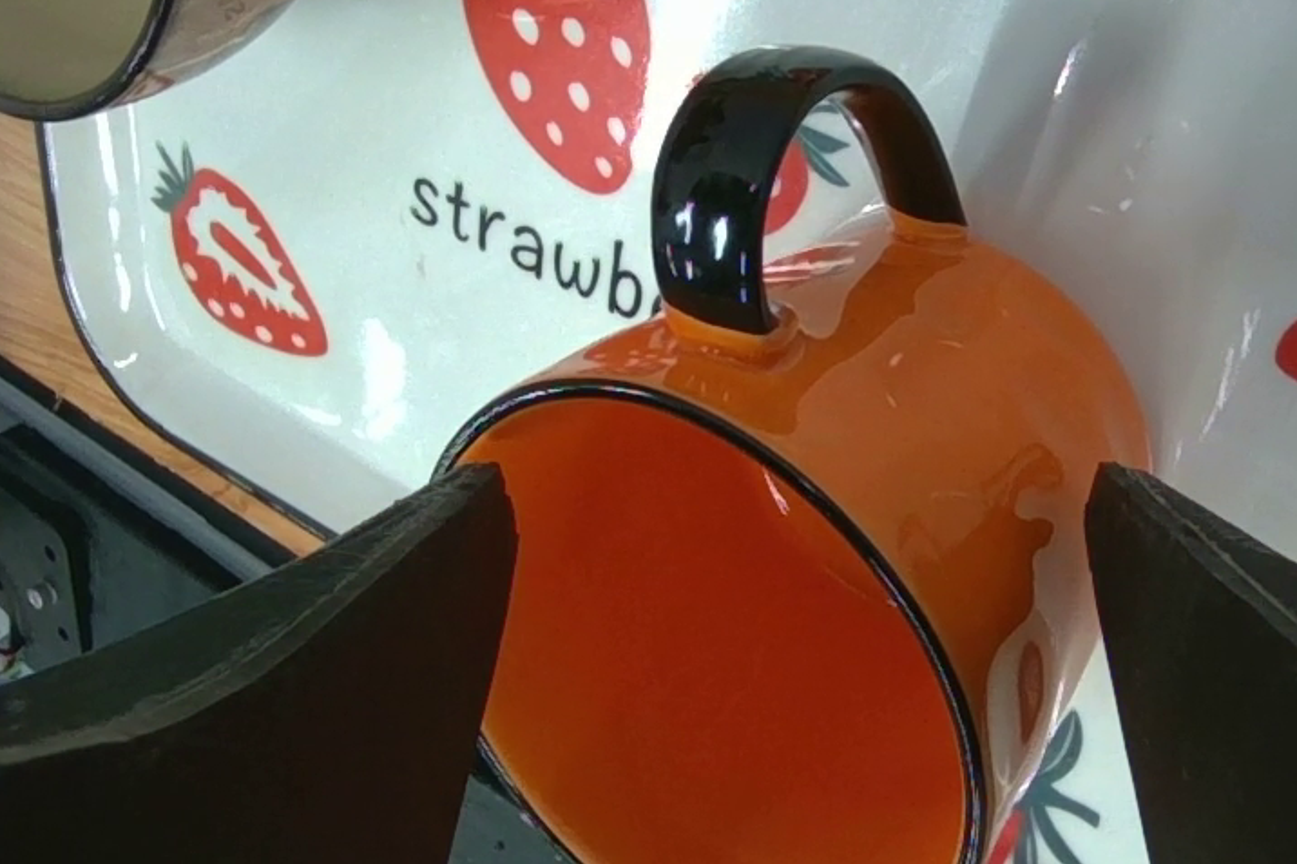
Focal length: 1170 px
Roughly how long would you say the orange mug is?
A: 67 millimeters
B: 113 millimeters
B
How far back from the lens is the orange mug?
A: 126 millimeters
B: 223 millimeters
A
gripper aperture needed for the orange mug?
A: 160 millimeters
B: 75 millimeters
C: 35 millimeters
D: 17 millimeters
B
